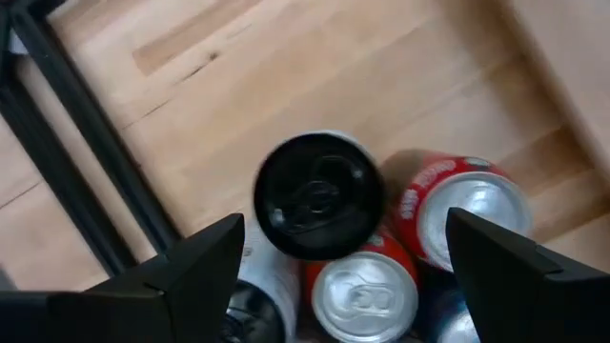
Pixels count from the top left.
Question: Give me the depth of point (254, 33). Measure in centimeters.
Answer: 26.6 cm

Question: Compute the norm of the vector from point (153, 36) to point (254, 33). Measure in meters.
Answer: 0.091 m

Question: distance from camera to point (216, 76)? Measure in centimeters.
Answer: 27.3 cm

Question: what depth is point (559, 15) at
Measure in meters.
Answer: 0.209 m

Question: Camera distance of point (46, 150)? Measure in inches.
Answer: 10.9 in

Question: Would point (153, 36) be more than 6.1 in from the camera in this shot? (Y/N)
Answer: Y

